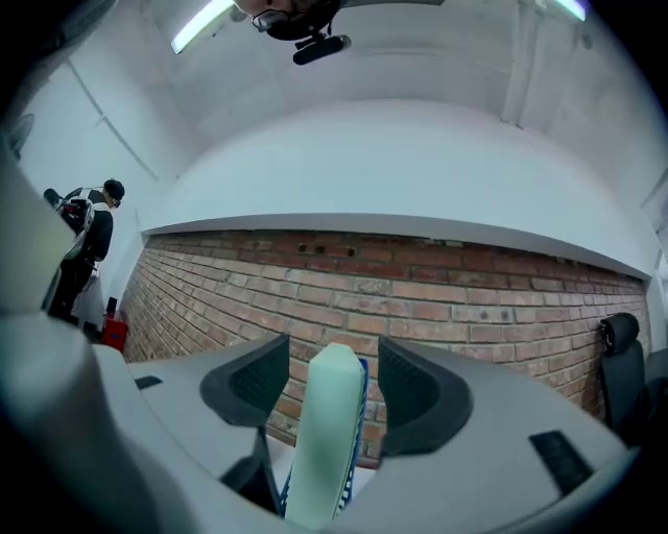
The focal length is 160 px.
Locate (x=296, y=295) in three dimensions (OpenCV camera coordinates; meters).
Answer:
(-0.123, 0.103, 0.506)

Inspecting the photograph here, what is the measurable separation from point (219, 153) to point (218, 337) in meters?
1.490

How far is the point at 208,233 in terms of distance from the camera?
0.816m

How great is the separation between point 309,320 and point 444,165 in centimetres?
71.5

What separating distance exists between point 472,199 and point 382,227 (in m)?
0.302

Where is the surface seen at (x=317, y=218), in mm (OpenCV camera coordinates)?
(-53, -148, 495)

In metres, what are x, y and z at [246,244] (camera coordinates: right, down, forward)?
(-0.405, -0.092, 0.675)

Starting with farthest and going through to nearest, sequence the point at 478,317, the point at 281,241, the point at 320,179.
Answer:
the point at 281,241, the point at 320,179, the point at 478,317

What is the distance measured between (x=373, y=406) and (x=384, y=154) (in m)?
0.821

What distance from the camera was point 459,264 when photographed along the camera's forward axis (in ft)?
1.425

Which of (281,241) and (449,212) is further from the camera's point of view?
(281,241)

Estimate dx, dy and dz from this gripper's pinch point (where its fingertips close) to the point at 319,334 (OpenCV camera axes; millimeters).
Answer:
(-35, 149, 327)

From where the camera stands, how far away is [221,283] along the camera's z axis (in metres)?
0.604

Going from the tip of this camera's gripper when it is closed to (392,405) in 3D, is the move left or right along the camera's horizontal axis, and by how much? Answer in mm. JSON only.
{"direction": "right", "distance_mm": 41}

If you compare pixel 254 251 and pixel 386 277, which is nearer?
pixel 386 277

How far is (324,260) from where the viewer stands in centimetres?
54.6

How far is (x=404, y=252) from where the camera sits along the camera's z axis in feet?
1.622

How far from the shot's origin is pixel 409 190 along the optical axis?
0.427 meters

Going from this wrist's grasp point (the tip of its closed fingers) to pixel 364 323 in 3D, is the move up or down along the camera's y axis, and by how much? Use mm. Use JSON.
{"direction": "down", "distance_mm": 114}

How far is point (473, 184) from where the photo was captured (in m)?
0.398

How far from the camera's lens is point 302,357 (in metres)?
0.410

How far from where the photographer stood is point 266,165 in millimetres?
674

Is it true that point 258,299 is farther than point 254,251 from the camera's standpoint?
No

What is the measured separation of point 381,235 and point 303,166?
42.8cm

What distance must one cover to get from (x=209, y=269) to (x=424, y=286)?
0.916m

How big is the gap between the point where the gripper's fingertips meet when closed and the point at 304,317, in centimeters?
38.5

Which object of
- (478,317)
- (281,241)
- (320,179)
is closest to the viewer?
(478,317)
